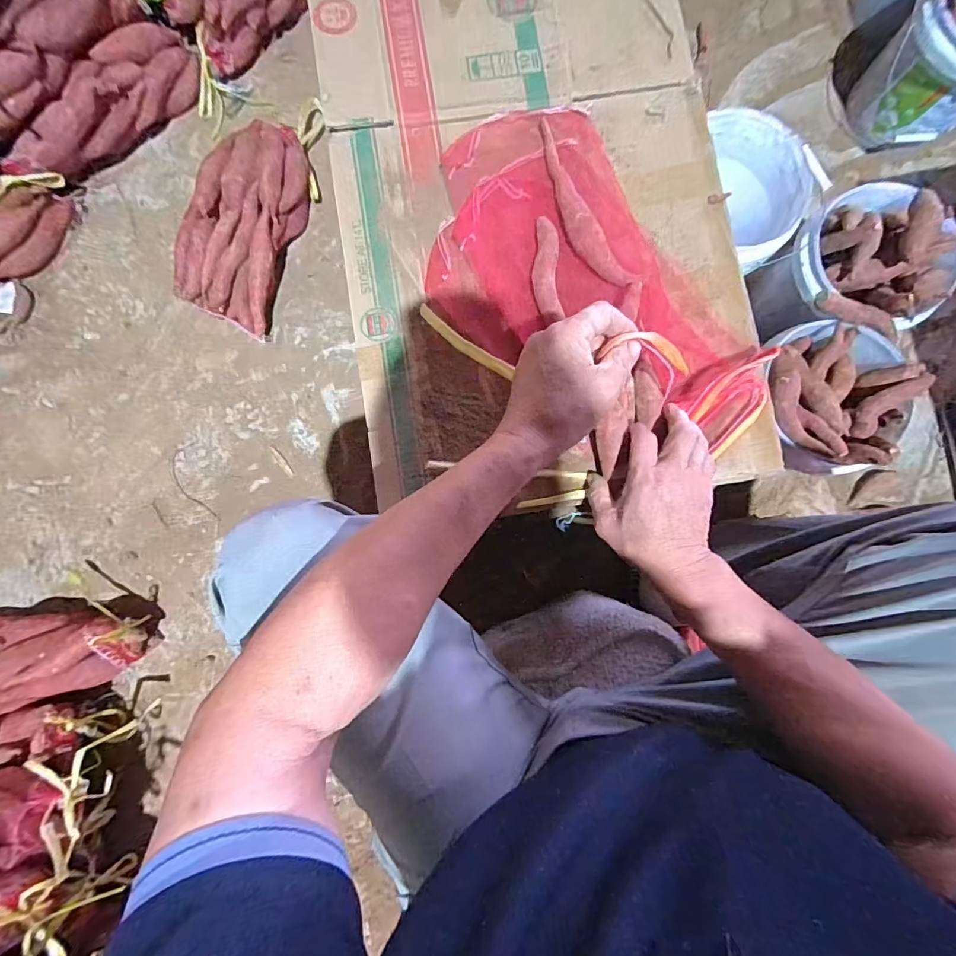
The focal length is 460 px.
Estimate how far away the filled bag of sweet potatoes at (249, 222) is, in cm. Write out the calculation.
Endpoints: (318, 104), (233, 324)
True size ≈ 40.8 cm
Size in pixels = √((318 − 233)² + (324 − 104)²) = 236 px
Distance = focal length × true size / size in pixels = 460 × 40.8 / 236 = 79.5 cm
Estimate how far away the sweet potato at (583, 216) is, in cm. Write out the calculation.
Endpoints: (539, 125), (632, 285)
True size ≈ 20.1 cm
Size in pixels = √((632 − 539)² + (285 − 125)²) = 185 px
Distance = focal length × true size / size in pixels = 460 × 20.1 / 185 = 50.0 cm
